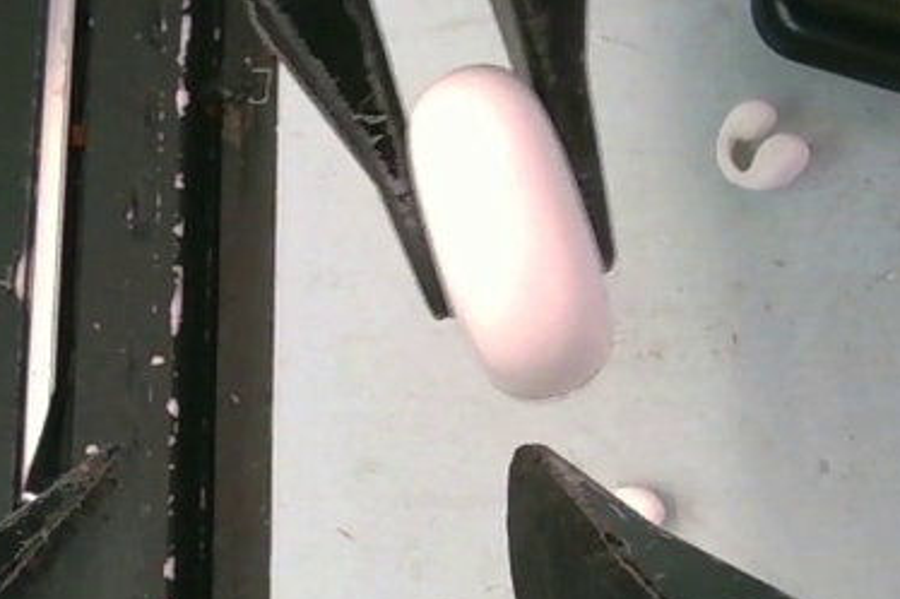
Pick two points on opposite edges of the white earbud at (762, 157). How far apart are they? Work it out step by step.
Real size ≈ 2.7 cm
Edges: (727, 117), (786, 183)
Apparent size = sqrt((786 - 727)^2 + (183 - 117)^2) = 89 px
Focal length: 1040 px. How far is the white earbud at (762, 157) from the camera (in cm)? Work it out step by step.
Depth = focal length * real size / apparent size = 1040 * 2.7 / 89 = 31.6 cm
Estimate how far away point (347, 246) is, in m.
0.348
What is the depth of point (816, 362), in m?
0.298
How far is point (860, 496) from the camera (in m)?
0.289
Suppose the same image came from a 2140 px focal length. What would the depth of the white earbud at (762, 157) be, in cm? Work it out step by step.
Depth = focal length * real size / apparent size = 2140 * 2.7 / 89 = 64.9 cm
